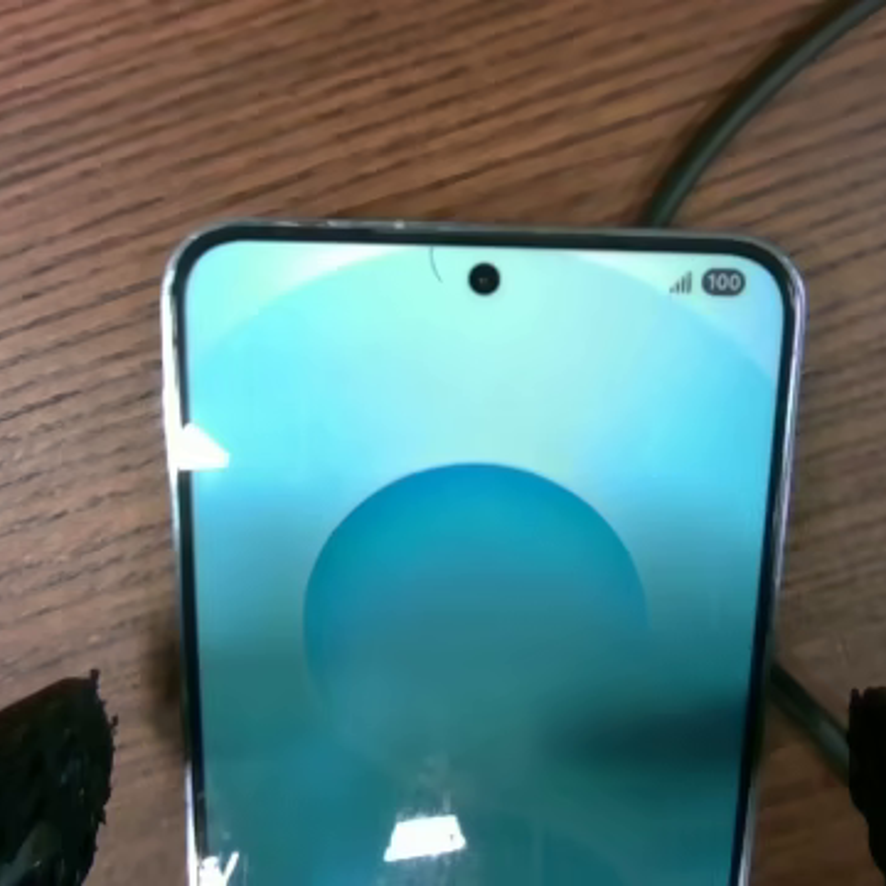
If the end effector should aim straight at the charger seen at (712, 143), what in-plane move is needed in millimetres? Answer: Jog 28 millimetres to the right and 62 millimetres up.
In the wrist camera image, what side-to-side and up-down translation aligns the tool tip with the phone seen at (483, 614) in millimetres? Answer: Move the gripper 1 millimetre to the left and 13 millimetres up.
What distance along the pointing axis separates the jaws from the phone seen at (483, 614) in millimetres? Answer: It's 5 millimetres.
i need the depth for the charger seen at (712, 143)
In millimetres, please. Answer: The charger seen at (712, 143) sits about 98 millimetres away.
